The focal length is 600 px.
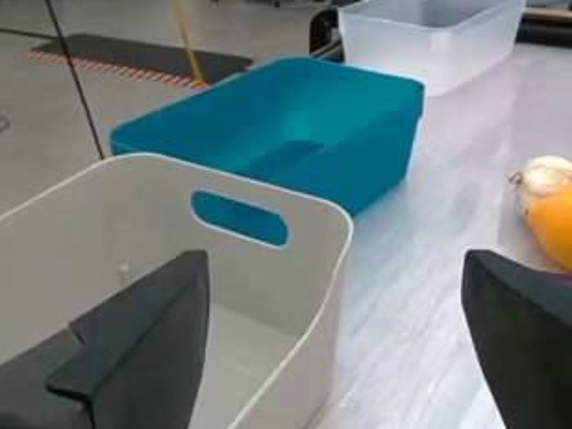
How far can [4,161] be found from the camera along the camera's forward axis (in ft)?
8.009

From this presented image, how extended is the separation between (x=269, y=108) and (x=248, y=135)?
0.094 ft

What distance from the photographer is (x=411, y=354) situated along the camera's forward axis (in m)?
0.288

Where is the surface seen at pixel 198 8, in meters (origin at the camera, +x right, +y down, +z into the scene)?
(-0.644, -1.526, 4.353)

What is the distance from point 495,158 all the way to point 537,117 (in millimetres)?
90

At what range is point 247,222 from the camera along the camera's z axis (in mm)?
316

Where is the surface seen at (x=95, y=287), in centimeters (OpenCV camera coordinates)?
(-9.8, 3.7, 30.9)

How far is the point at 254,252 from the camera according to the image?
11.29 inches

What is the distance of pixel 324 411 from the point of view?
0.264 m

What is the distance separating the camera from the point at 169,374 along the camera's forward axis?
8.3cm

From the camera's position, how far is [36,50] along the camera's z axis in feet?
12.122

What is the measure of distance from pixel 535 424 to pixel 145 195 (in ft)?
0.808

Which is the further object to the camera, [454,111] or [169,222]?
[454,111]

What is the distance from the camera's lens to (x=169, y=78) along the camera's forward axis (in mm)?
3153

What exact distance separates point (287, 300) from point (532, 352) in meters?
0.207

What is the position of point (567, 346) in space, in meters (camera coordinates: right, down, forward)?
(0.036, 0.017, 0.078)

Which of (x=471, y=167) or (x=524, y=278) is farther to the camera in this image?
(x=471, y=167)

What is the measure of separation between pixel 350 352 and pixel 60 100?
117.57 inches

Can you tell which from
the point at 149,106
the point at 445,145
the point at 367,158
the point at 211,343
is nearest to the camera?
the point at 211,343

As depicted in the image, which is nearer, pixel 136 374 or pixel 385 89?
pixel 136 374

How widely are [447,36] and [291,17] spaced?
12.009 feet

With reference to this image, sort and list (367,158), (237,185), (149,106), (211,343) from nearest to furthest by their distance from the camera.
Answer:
(237,185), (211,343), (367,158), (149,106)

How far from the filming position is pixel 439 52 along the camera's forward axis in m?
0.541
